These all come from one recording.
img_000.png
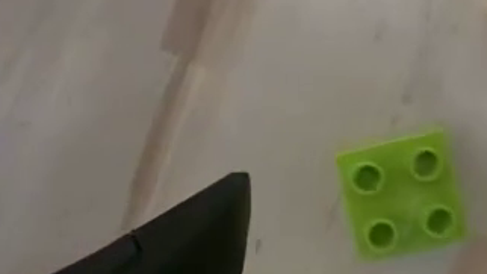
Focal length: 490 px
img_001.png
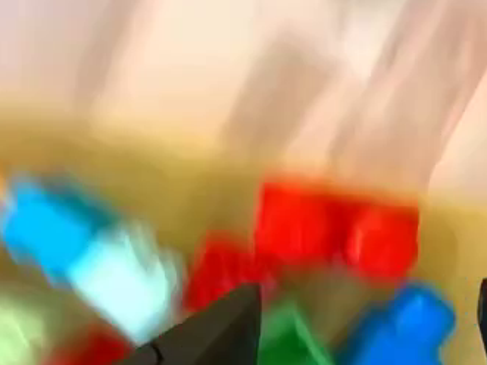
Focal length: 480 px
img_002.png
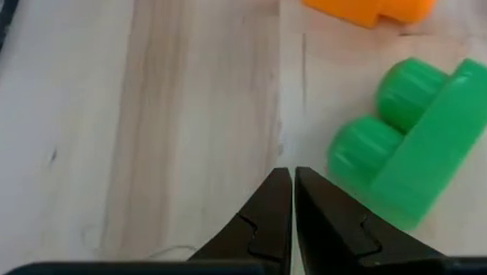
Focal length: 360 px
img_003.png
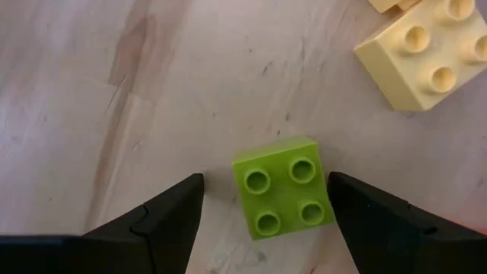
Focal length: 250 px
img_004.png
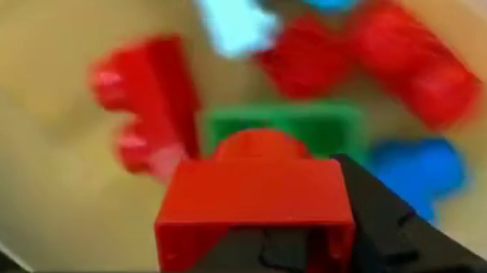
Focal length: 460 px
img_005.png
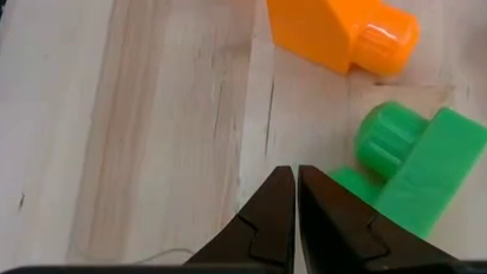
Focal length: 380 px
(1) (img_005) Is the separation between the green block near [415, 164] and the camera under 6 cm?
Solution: No.
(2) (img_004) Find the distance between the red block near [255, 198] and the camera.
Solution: 7.6 cm.
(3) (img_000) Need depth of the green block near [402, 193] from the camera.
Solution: 12.8 cm.
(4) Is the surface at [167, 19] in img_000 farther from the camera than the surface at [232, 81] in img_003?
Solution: Yes.
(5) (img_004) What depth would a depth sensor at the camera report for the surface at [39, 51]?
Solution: 23.4 cm.
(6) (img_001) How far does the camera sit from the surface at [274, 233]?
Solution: 17.1 cm.
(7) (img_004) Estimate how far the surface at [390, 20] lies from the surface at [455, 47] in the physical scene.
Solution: 4.3 cm.
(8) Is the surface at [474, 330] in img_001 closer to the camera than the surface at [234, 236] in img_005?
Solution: No.
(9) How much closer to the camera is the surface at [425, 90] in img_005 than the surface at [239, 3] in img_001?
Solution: 3.7 cm.
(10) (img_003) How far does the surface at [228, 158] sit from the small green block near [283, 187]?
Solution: 3.0 cm.
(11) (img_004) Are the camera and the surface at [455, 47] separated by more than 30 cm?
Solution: No.
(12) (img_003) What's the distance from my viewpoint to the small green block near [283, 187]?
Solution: 8.4 cm.
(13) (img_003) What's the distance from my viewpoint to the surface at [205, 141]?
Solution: 10.4 cm.
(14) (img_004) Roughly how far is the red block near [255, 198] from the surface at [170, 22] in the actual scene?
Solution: 16.2 cm.
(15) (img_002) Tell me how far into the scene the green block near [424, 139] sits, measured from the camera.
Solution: 11.6 cm.
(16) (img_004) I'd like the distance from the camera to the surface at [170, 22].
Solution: 21.9 cm.
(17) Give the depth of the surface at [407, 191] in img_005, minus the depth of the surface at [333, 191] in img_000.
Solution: -3.1 cm.
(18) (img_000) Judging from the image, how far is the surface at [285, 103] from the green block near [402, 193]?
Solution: 4.6 cm.
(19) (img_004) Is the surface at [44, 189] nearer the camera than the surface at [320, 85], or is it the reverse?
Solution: The surface at [320, 85].
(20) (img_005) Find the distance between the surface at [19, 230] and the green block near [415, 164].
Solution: 16.6 cm.
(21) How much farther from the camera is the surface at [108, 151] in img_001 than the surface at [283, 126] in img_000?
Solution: 5.5 cm.
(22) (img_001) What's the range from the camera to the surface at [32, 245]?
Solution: 17.4 cm.
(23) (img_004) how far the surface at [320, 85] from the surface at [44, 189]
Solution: 16.3 cm.
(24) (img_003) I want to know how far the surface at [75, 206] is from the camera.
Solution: 10.9 cm.
